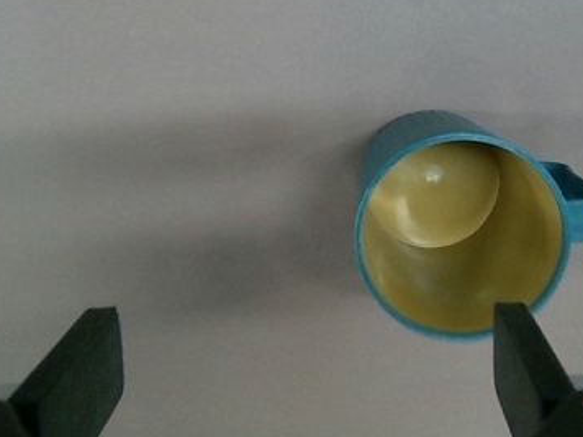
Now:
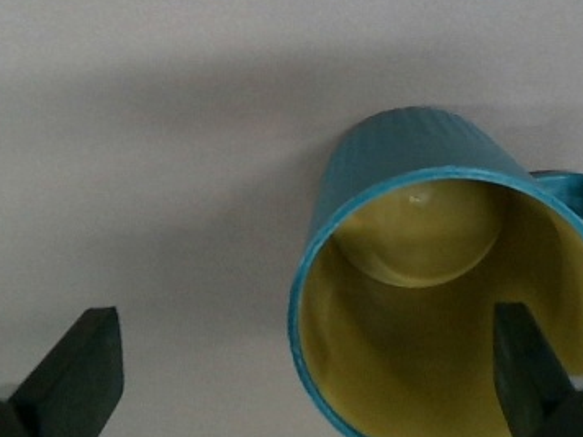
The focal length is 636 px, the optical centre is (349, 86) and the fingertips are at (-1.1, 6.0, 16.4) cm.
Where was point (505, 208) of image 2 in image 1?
[500, 175]
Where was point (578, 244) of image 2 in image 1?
[550, 199]
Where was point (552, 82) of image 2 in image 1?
[534, 95]
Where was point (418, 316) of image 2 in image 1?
[435, 262]
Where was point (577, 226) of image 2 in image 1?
[550, 184]
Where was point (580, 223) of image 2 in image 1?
[551, 182]
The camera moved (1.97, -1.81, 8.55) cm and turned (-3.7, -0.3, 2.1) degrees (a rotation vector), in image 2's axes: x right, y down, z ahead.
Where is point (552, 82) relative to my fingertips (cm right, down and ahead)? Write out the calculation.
In image 1: (534, 95)
Lens distortion: small
Without the rotation = (534, 95) rotated by (3.7, 0.3, -2.1) degrees = (537, 47)
Disparity in y = 47 - 82 = -35 px
Pixels from centre = 47 - 86 = -39 px
Depth = (focal length * move down - pixels from centre * move ahead) / disparity = (636 * (-1.81) - (-39) * 8.55) / (-35) = (-1151.16 - (-333.45)) / (-35) = -817.71 / (-35) = 23.4 cm
Right of the camera = (x - centre x) * depth / focal length = (552 - 349) * 23.4 / 636 = 7.5 cm
Down from the camera = (y - centre y) * depth / focal length = (82 - 86) * 23.4 / 636 = -0.1 cm
From the fingertips = (right, down, depth) - fingertips = (7.5, -0.1, 23.4) - (-1.1, 6.0, 16.4) = (8.6, -6.1, 7.0) cm
Between the fingers? no
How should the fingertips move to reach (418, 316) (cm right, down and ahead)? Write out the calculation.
In image 1: (435, 262)
Lens distortion: small
Without the rotation = (435, 262) rotated by (3.7, 0.3, -2.1) degrees = (443, 215)
Disparity in y = 215 - 316 = -101 px
Pixels from centre = 215 - 86 = 129 px
Depth = (focal length * move down - pixels from centre * move ahead) / disparity = (636 * (-1.81) - 129 * 8.55) / (-101) = (-1151.16 - 1102.95) / (-101) = -2254.11 / (-101) = 22.3 cm
Right of the camera = (x - centre x) * depth / focal length = (418 - 349) * 22.3 / 636 = 2.4 cm
Down from the camera = (y - centre y) * depth / focal length = (316 - 86) * 22.3 / 636 = 8.1 cm
From the fingertips = (right, down, depth) - fingertips = (2.4, 8.1, 22.3) - (-1.1, 6.0, 16.4) = (3.5, 2.1, 5.9) cm
Between the fingers? no
